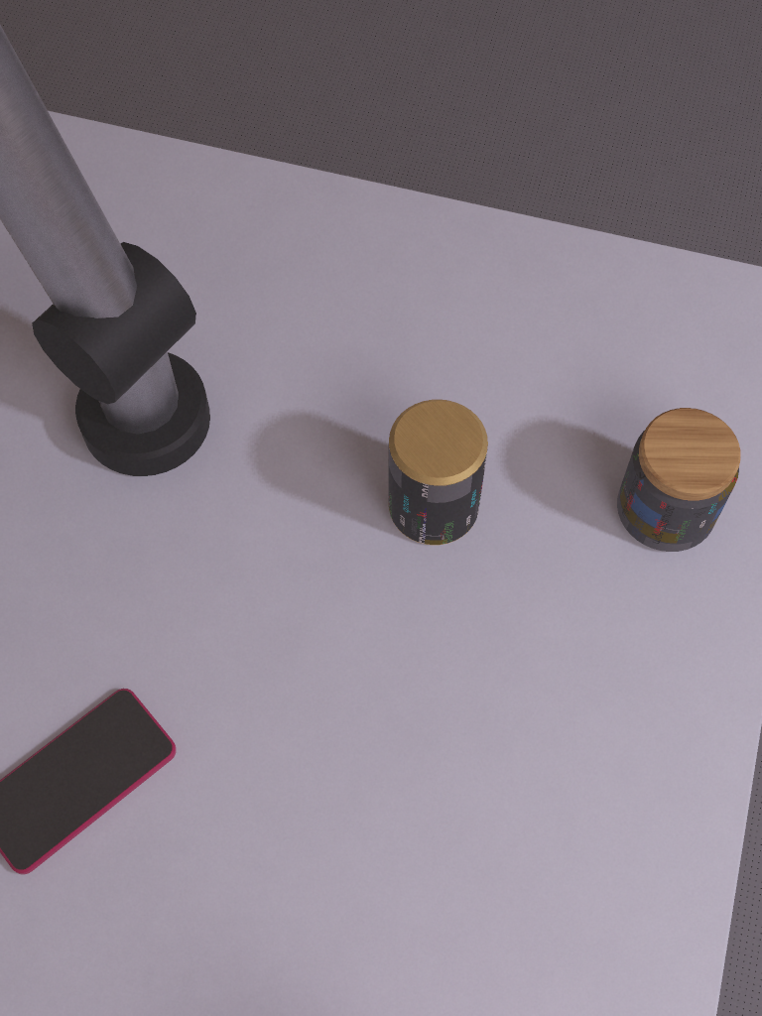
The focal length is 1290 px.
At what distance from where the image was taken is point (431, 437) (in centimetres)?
95.7

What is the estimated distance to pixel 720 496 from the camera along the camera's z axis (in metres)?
0.964

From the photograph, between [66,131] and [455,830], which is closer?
[455,830]

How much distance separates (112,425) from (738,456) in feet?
1.622

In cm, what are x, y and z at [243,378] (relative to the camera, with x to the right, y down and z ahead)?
(-11.9, -11.2, 111.2)

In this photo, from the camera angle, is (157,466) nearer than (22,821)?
No

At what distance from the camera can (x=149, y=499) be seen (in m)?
1.058

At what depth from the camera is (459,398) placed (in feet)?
3.615

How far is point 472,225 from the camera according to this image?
1.187m

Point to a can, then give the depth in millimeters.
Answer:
[436, 470], 944 millimeters

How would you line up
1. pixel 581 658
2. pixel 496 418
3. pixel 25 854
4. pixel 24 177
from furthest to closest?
pixel 496 418 → pixel 581 658 → pixel 25 854 → pixel 24 177

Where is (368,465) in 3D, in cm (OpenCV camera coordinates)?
(-1.0, -3.5, 107.2)

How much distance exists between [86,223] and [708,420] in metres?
0.475

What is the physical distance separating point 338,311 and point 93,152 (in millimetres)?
301

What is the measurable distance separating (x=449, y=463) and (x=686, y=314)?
1.066 ft

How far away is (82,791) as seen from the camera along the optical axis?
0.939 m

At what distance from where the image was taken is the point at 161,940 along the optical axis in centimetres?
89.9

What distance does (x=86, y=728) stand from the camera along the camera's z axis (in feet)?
3.152
